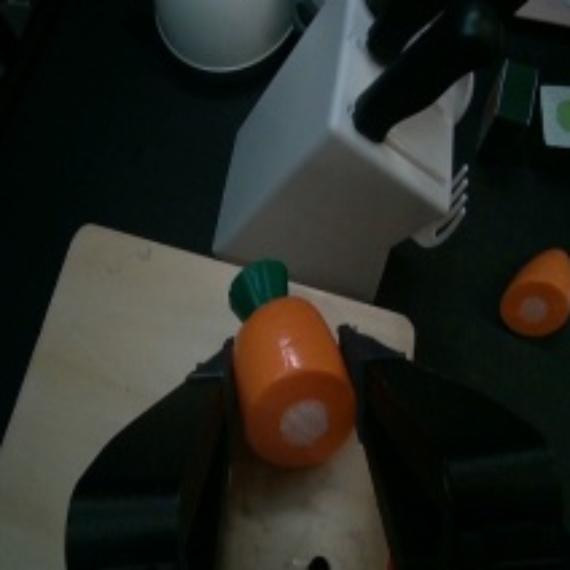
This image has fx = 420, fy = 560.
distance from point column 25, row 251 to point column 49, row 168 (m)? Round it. ~0.05 m
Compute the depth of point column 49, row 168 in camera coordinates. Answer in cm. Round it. Point column 49, row 168 sits about 33 cm away.
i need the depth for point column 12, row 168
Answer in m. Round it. Its depth is about 0.33 m.
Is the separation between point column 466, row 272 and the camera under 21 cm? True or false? false
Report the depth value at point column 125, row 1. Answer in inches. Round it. The camera is 14 in from point column 125, row 1.
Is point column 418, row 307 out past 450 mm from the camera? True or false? false
